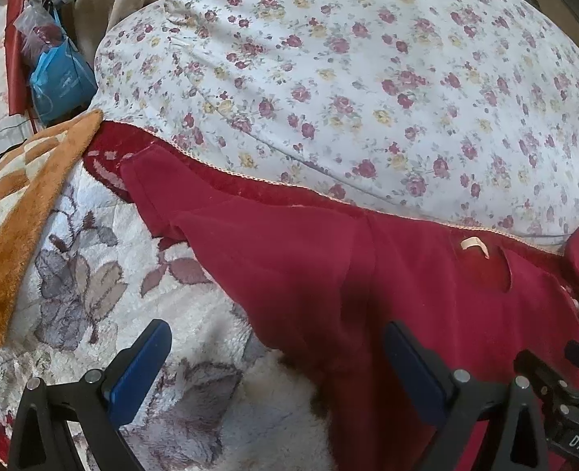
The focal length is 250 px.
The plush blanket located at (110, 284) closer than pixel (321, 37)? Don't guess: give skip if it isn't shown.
Yes.
